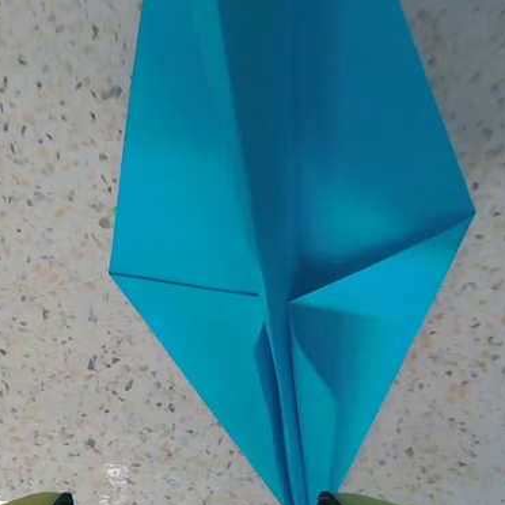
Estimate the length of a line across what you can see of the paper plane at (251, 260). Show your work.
True size ≈ 10.3 cm
Opposite edges: (111, 244), (442, 282)
Size in the image = √((442 − 111)² + (282 − 244)²) = 333 px
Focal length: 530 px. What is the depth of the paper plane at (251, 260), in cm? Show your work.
Distance from the camera = focal length × true size ÷ size in the image = 530 × 10.3 ÷ 333 = 16.4 cm
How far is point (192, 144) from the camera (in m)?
0.165
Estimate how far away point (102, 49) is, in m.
0.179
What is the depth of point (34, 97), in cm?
18.4
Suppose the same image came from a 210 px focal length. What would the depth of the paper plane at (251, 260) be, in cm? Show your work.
Distance from the camera = focal length × true size ÷ size in the image = 210 × 10.3 ÷ 333 = 6.5 cm
